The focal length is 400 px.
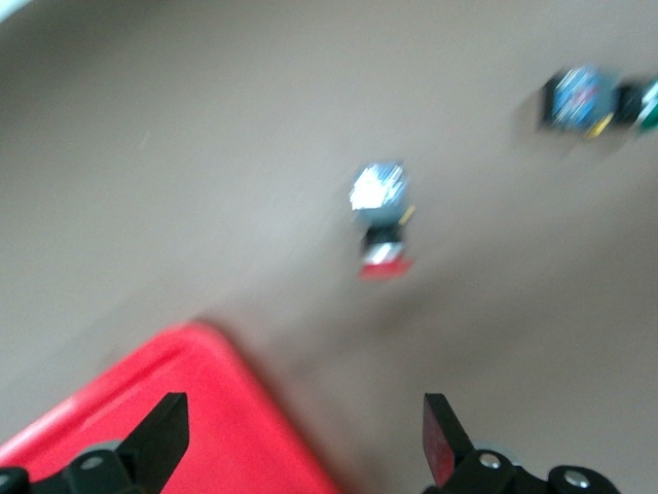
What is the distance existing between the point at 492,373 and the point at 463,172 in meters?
0.16

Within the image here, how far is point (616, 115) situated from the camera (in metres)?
0.28

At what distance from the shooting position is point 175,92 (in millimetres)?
302

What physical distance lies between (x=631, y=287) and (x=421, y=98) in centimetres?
21.9

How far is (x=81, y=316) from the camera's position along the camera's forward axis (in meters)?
0.32

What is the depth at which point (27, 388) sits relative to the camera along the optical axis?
33.0cm

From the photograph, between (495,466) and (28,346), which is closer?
(495,466)

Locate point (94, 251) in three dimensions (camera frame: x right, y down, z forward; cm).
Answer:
(-19.2, 0.0, 31.9)

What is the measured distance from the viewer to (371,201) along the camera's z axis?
0.974 ft

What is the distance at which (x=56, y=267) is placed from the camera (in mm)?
321

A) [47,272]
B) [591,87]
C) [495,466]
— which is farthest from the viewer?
[47,272]

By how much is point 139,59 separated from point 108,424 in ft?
0.97

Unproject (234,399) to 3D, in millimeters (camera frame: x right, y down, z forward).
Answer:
(-79, 121, 324)

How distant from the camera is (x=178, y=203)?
312 millimetres

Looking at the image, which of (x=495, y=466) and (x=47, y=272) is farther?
(x=47, y=272)

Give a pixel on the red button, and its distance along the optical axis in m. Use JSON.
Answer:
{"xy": [380, 220], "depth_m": 0.299}

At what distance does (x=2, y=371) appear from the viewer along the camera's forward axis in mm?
330

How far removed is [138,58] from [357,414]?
1.085 feet
